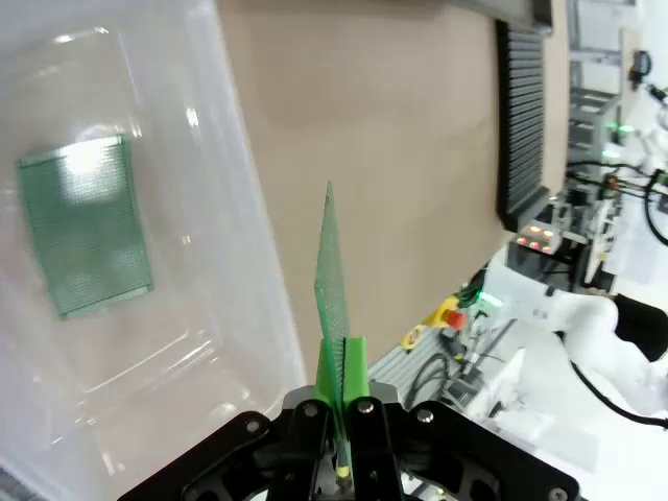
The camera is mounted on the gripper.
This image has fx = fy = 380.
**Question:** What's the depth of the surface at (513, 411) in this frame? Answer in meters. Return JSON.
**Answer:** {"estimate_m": 1.216}

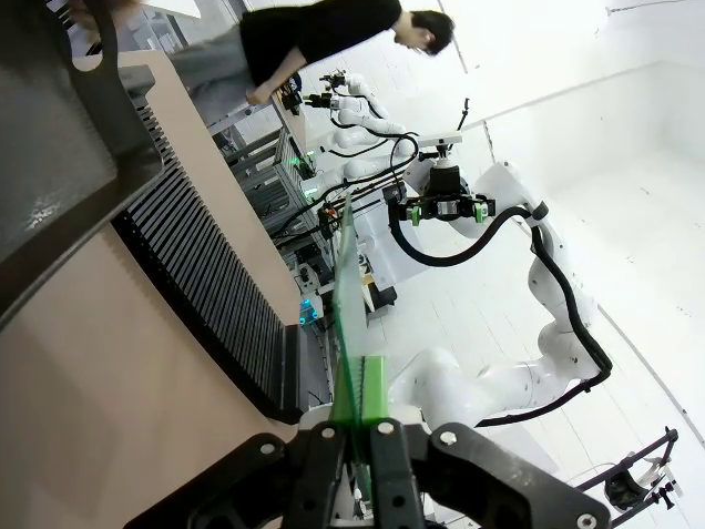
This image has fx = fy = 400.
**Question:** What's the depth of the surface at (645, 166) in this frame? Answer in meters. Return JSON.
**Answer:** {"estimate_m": 4.230}

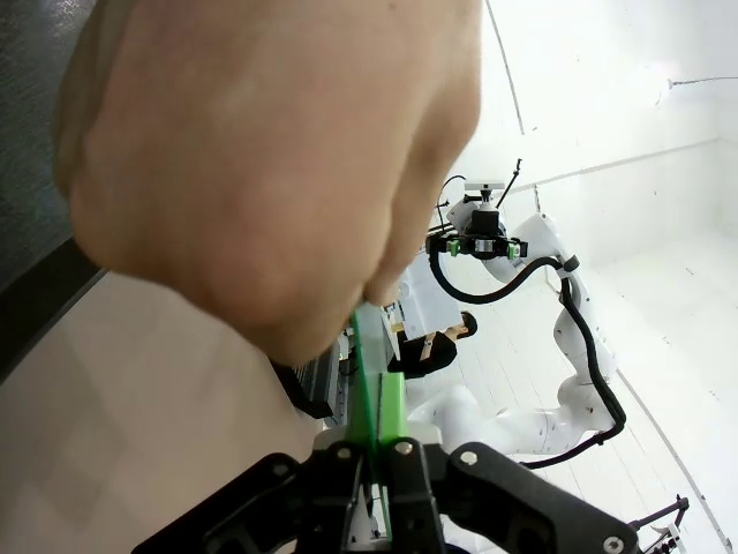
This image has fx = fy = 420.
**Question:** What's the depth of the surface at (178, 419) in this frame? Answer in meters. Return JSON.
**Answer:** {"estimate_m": 0.301}

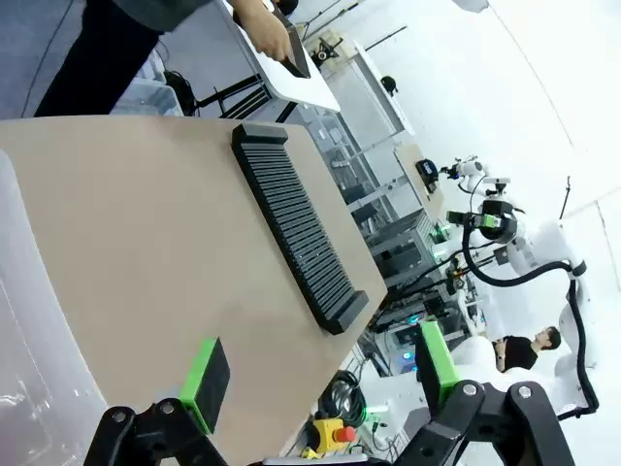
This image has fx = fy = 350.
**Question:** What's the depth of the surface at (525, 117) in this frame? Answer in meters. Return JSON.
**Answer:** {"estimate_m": 3.435}

